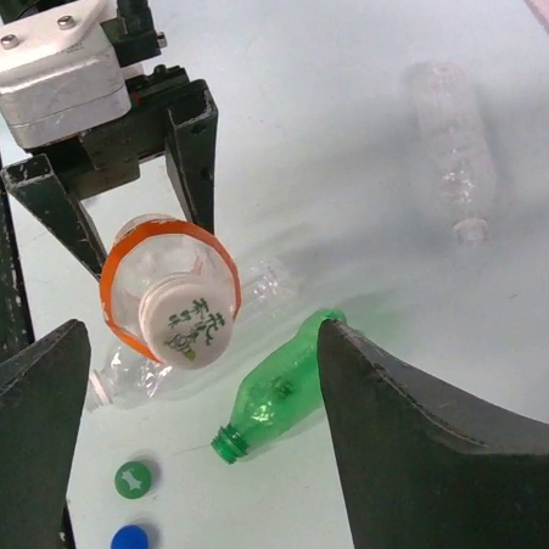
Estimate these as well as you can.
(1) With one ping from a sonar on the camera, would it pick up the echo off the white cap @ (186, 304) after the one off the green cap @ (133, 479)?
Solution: No
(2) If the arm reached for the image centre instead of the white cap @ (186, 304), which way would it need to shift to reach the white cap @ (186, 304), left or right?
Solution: Left
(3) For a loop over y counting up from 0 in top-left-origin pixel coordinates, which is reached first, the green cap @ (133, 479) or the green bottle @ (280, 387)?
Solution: The green bottle
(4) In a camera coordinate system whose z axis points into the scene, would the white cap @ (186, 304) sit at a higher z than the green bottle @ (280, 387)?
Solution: No
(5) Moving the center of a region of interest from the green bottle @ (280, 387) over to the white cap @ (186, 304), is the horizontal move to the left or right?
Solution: Left
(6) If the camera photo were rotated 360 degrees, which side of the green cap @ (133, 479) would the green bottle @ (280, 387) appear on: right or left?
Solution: Right
